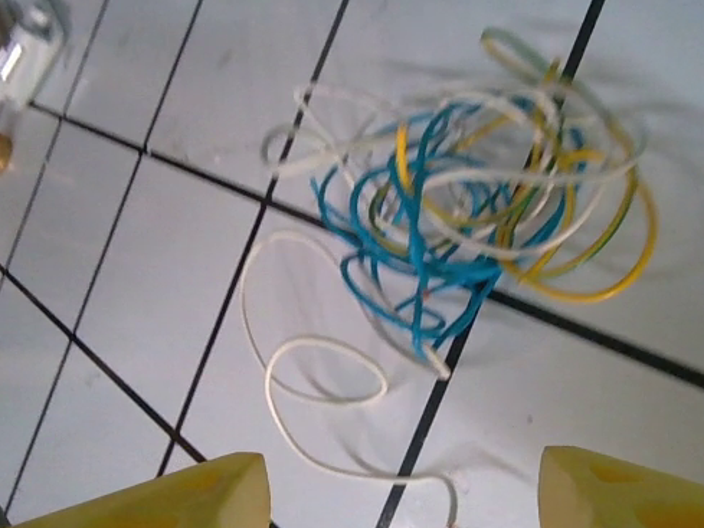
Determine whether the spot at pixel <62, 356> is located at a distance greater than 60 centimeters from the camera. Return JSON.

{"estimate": false}

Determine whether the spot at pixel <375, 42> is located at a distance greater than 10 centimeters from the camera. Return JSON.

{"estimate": true}

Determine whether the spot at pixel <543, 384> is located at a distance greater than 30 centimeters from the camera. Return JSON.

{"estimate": false}

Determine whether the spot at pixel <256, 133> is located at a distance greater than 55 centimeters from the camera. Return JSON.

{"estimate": false}

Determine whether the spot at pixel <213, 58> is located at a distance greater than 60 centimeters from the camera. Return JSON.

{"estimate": false}

